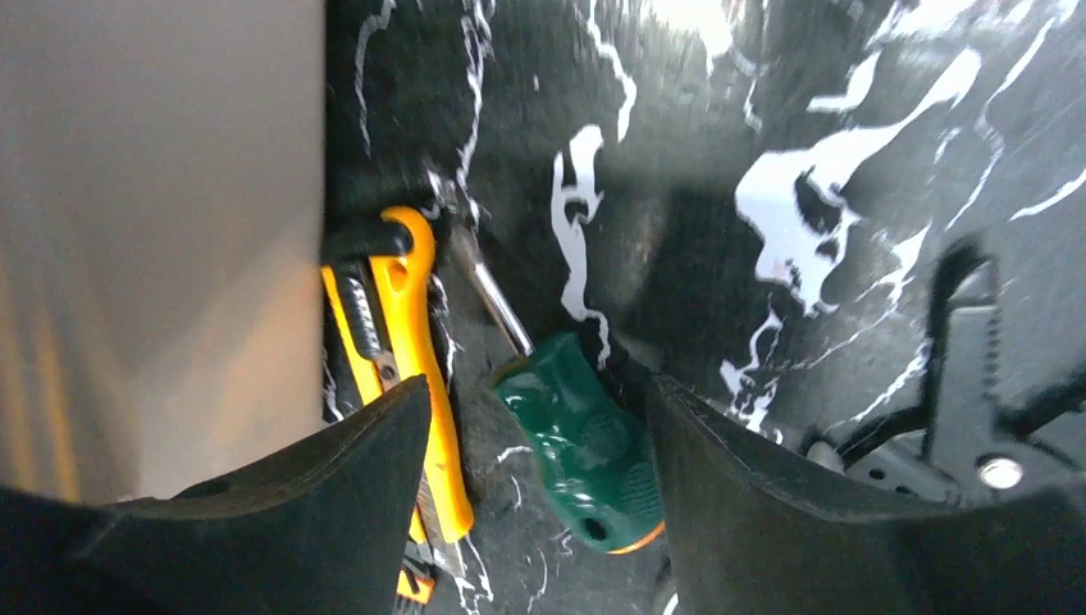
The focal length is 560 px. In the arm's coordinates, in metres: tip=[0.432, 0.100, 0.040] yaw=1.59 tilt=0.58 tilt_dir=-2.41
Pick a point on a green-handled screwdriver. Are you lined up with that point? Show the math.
Green-handled screwdriver: at (585, 436)
Where the gripper would land: (514, 378)
Gap right in the image ≈ 0.021 m
Gap up in the image ≈ -0.011 m
Image right, in the arm's axes = (cos(yaw), sin(yaw)) = (cos(1.59), sin(1.59)) = (-0.019, 1.000)
Image up, in the arm's axes = (-sin(yaw), cos(yaw)) = (-1.000, -0.019)
Move = gap right × image right + gap up × image up = 0.021 × (-0.019, 1.000) + (-0.011) × (-1.000, -0.019) = (0.011, 0.021) m
Target = tip + move = (0.432, 0.100) + (0.011, 0.021) = (0.443, 0.121) m
Length of the move = √(0.011² + 0.021²) = 0.024 m
Lined up (within 0.02 m)? 0.024 ≥ 0.02, so no
